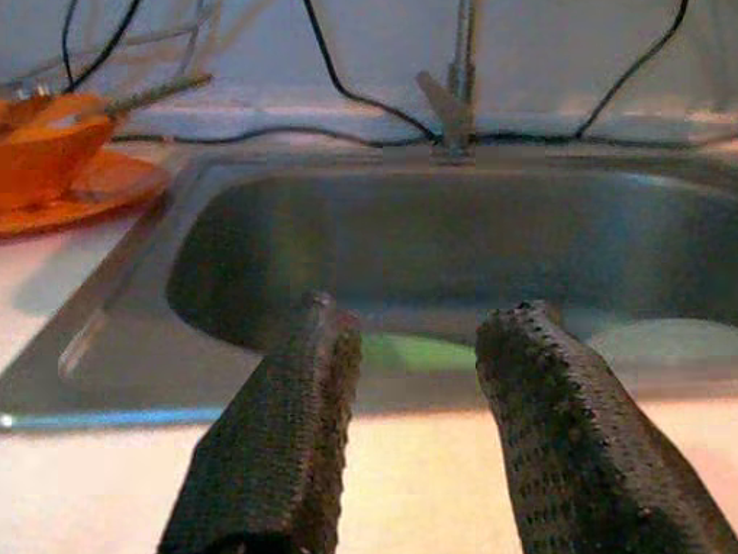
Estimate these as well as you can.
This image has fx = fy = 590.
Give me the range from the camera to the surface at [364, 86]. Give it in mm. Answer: 623
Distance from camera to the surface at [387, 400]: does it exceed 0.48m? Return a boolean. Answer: false
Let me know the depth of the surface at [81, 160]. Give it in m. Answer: 0.405
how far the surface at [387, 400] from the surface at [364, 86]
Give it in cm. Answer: 48.8
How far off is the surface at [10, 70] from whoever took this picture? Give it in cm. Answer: 57.1
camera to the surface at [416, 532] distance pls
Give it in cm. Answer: 15.4
